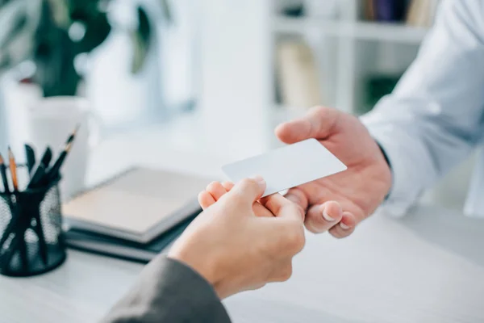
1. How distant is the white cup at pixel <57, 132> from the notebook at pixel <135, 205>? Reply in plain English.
The Euclidean distance from the notebook at pixel <135, 205> to the white cup at pixel <57, 132> measures 13.9 cm.
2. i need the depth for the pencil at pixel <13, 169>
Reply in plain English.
The camera is separated from the pencil at pixel <13, 169> by 85.3 cm.
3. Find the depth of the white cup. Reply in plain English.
In this image, the depth of the white cup is roughly 101.6 cm.
